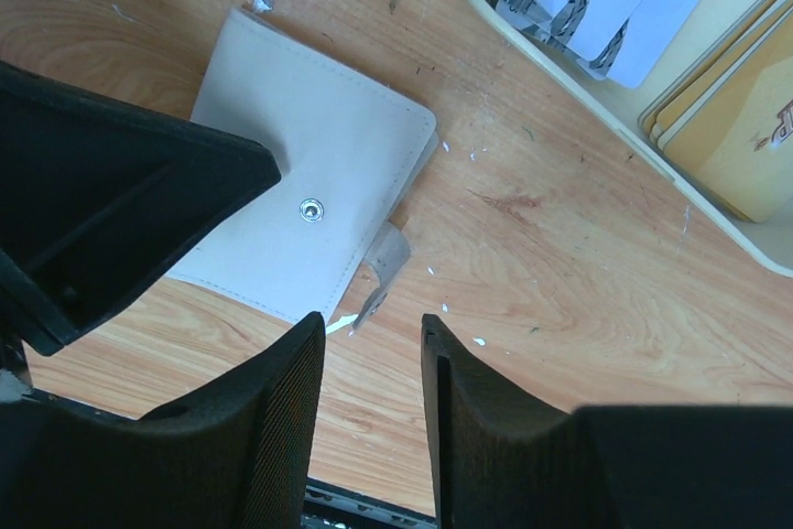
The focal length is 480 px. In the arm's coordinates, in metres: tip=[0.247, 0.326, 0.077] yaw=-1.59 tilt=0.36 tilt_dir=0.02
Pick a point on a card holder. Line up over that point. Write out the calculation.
Card holder: pixel (337, 143)
Going straight down, the gripper lands at: (379, 254)
Gap right in the picture ≈ -0.013 m
Gap up in the picture ≈ 0.046 m
Picture right, in the arm's axes = (cos(yaw), sin(yaw)) = (cos(-1.59), sin(-1.59)) = (-0.019, -1.000)
Picture up, in the arm's axes = (-sin(yaw), cos(yaw)) = (1.000, -0.019)
Move = gap right × picture right + gap up × picture up = -0.013 × (-0.019, -1.000) + 0.046 × (1.000, -0.019) = (0.046, 0.012) m
Goal = tip + move = (0.247, 0.326) + (0.046, 0.012) = (0.293, 0.338) m
Length of the move = √(0.046² + 0.012²) = 0.048 m
Lined up before the move (within 0.02 m)? 0.048 ≥ 0.02, so no
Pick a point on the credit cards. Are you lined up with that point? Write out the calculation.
Credit cards: pixel (778, 121)
Going straight down, the gripper lands at: (379, 254)
Gap right in the picture ≈ 0.135 m
Gap up in the picture ≈ 0.055 m
Picture right, in the arm's axes = (cos(yaw), sin(yaw)) = (cos(-1.59), sin(-1.59)) = (-0.019, -1.000)
Picture up, in the arm's axes = (-sin(yaw), cos(yaw)) = (1.000, -0.019)
Move = gap right × picture right + gap up × picture up = 0.135 × (-0.019, -1.000) + 0.055 × (1.000, -0.019) = (0.052, -0.136) m
Goal = tip + move = (0.247, 0.326) + (0.052, -0.136) = (0.299, 0.190) m
Length of the move = √(0.052² + (-0.136)²) = 0.146 m
Lined up (within 0.02 m)? 0.146 ≥ 0.02, so no
